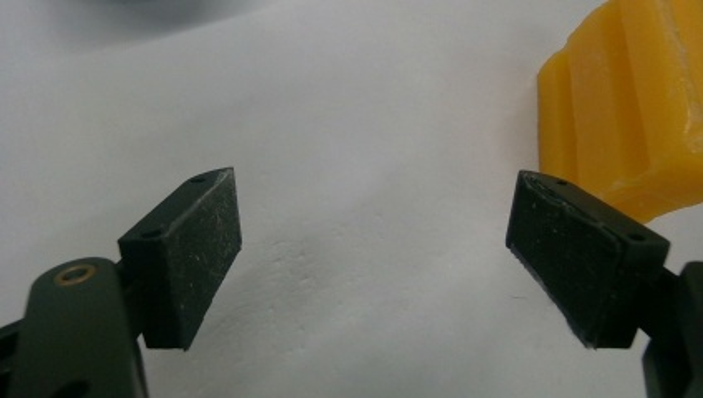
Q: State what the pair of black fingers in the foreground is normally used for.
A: They are normally used for grasping and holding objects.
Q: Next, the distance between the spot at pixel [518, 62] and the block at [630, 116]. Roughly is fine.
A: around 97 mm
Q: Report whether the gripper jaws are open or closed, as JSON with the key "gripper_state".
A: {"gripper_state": "open"}
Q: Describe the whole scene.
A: Two black gripper fingers reach in from the left and right sides over a pale, whitish surface, with nothing held between them. A yellow-orange, block-like object with grooves in its side sits at the upper right, partly cut off by the edge of the photo. A soft dark shadow or blurred shape shows at the upper left.
